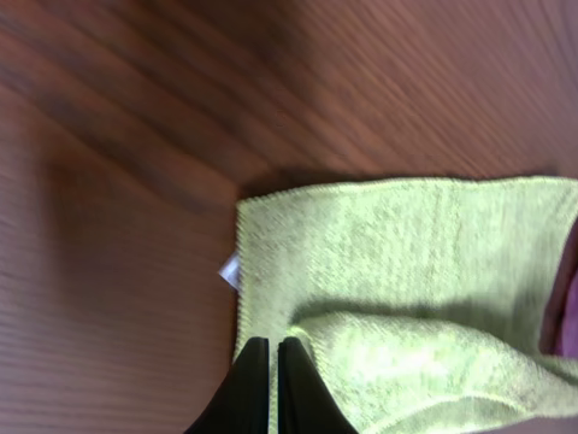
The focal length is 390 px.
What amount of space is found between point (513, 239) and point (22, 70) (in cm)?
30.9

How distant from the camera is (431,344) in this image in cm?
22.7

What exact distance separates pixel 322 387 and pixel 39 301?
4.28 inches

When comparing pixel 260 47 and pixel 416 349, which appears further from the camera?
pixel 416 349

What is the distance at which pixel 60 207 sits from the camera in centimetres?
12.8

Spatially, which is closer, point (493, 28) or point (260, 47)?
point (260, 47)

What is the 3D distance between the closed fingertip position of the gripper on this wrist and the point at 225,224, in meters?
0.08

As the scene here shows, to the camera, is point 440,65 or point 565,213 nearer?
point 440,65

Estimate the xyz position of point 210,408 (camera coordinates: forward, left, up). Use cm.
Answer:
(6.2, 1.3, -3.0)

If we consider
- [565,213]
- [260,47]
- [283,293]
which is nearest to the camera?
[260,47]

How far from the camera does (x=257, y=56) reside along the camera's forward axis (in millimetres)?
160

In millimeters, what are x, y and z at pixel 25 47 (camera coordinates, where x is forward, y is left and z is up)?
(115, 81, 52)

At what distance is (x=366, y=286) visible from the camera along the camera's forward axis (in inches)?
8.35

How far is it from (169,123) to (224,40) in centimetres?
4.0

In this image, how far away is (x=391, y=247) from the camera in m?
0.22

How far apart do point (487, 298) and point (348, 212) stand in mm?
153

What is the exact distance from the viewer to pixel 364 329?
201 millimetres

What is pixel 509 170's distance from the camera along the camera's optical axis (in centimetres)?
28.8

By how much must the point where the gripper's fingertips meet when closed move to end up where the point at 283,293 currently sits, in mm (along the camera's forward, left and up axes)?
(88, -3, -2)

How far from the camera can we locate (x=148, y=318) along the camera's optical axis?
152 mm

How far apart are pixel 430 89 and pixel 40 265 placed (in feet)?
0.69

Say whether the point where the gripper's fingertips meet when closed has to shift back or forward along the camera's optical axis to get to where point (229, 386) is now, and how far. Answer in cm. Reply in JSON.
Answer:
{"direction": "back", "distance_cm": 2.7}

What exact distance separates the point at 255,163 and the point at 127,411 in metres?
0.11

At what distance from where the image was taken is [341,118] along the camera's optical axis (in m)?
0.19

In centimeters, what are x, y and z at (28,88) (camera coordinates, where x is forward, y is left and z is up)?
(11.7, 8.1, 4.0)

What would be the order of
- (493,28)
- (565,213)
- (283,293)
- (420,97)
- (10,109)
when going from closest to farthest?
(10,109) → (283,293) → (420,97) → (493,28) → (565,213)

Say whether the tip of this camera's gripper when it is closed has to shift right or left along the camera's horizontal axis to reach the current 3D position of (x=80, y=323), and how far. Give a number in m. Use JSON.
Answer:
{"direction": "left", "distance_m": 0.070}
